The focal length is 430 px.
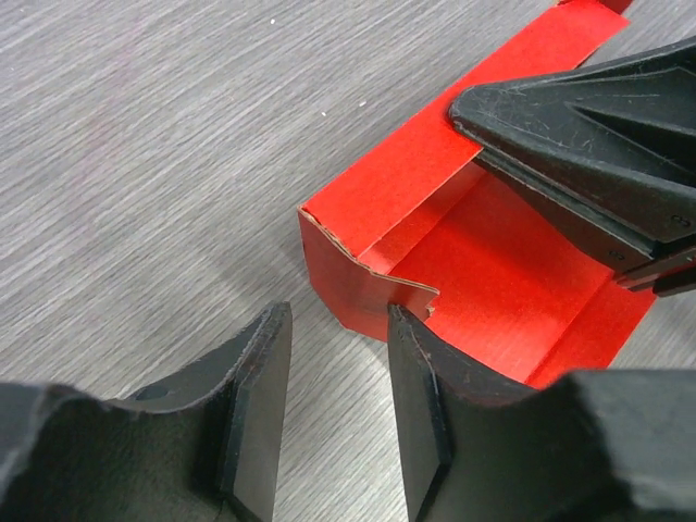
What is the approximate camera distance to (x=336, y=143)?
0.21 meters

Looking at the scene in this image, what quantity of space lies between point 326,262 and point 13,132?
6.33 inches

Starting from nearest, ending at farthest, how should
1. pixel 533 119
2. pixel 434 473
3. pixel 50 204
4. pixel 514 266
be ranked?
pixel 434 473
pixel 533 119
pixel 50 204
pixel 514 266

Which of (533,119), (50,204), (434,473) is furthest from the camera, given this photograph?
(50,204)

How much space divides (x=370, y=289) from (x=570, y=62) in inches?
4.17

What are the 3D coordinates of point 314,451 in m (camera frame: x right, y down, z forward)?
(-0.015, 0.082, 0.186)

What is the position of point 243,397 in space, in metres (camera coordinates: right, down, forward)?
(-0.019, 0.024, 0.076)

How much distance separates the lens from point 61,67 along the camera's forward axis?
19.8 cm

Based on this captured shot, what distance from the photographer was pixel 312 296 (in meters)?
0.20

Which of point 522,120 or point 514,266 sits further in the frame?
point 514,266

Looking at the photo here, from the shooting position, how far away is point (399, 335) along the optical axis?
115mm

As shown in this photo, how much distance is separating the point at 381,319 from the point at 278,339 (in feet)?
0.18

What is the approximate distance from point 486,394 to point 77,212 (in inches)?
7.46

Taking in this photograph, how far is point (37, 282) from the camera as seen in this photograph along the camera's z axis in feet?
0.59

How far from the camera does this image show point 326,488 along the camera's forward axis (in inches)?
7.23

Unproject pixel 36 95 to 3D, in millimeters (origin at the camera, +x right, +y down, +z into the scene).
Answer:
(-143, -77, 194)

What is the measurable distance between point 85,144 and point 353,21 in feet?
0.49

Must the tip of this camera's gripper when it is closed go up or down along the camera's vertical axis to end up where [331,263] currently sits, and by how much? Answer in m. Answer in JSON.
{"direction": "up", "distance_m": 0.018}

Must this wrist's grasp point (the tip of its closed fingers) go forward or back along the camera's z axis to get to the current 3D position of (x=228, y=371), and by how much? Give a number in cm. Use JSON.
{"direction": "back", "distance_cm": 6.2}

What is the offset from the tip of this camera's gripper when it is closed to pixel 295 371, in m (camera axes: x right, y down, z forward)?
(-0.021, 0.030, 0.041)

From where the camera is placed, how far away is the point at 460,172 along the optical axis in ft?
0.73

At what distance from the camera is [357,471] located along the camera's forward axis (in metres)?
0.19

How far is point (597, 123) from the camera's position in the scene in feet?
0.43

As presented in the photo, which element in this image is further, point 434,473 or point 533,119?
point 533,119

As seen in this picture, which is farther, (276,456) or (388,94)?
(388,94)

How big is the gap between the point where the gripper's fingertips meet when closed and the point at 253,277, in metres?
0.06

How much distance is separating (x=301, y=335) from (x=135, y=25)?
0.17 meters
